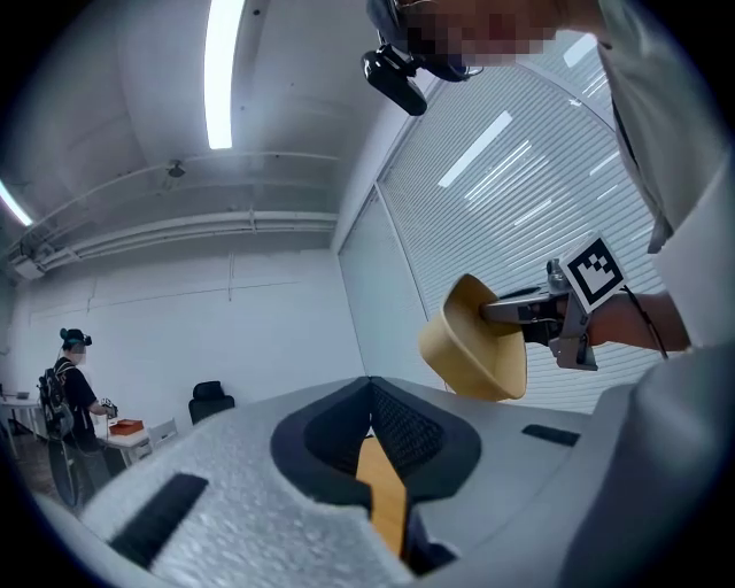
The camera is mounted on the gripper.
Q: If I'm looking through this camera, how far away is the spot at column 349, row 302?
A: Around 1.96 m.
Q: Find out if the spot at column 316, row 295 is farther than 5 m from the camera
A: Nope.
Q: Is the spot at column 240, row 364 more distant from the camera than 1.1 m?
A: Yep.
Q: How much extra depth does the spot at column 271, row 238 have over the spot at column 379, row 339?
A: Around 0.71 m.
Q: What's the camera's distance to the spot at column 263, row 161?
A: Around 1.73 m.
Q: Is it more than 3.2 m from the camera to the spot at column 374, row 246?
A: Nope.
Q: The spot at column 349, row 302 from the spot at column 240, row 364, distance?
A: Around 1.39 m.
